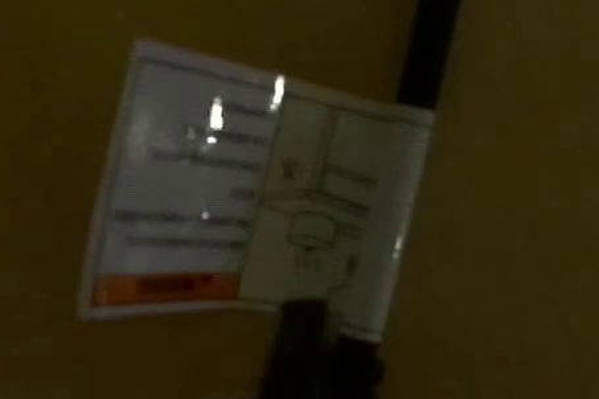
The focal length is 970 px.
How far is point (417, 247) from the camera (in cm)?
19.5
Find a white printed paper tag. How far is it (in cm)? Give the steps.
Position in the image: (258, 194)
Opposite edges: (105, 176), (404, 244)
Size in the image = sqrt((404 - 105)^2 + (244 - 176)^2) = 307 px
True size: about 5.8 cm
Distance from the camera = focal length * true size / size in the image = 970 * 5.8 / 307 = 18.3 cm
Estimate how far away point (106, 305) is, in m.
0.182
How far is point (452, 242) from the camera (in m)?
0.197
